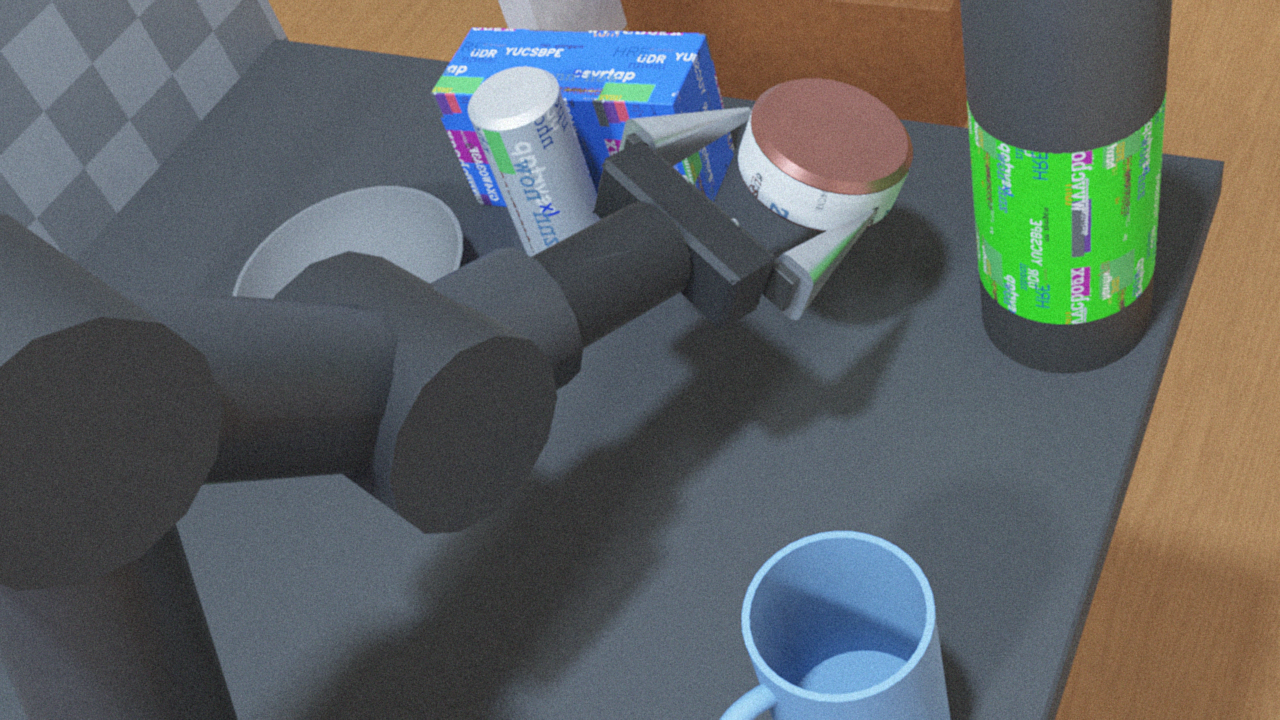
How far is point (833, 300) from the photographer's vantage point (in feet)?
2.598

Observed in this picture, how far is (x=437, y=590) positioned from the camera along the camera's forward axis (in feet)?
2.380

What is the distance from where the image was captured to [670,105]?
2.585ft

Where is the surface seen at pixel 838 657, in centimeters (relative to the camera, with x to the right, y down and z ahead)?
(9.3, 13.9, 64.3)

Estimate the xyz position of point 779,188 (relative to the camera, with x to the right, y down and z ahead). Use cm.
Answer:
(6.9, -8.5, 67.9)

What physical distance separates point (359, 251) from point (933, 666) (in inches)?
19.91

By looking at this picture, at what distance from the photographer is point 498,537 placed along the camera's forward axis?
739mm

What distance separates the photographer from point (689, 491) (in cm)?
72.9

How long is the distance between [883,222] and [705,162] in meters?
0.115

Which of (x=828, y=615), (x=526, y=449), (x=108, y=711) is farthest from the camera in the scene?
(x=828, y=615)

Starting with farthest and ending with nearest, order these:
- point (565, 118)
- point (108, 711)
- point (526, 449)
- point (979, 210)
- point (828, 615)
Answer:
1. point (565, 118)
2. point (979, 210)
3. point (828, 615)
4. point (526, 449)
5. point (108, 711)

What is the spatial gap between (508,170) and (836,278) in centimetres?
20.0

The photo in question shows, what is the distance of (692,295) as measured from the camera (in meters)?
0.641

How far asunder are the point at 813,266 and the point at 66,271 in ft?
1.104

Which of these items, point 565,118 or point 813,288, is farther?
point 565,118

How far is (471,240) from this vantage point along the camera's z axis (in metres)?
0.899

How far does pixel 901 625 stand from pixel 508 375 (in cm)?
21.3

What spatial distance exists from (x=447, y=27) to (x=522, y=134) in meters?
2.037

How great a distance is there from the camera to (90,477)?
0.394 meters

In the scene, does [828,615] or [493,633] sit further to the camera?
[493,633]

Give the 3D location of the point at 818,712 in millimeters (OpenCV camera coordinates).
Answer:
(69, 137, 534)

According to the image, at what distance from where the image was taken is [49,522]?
389 millimetres
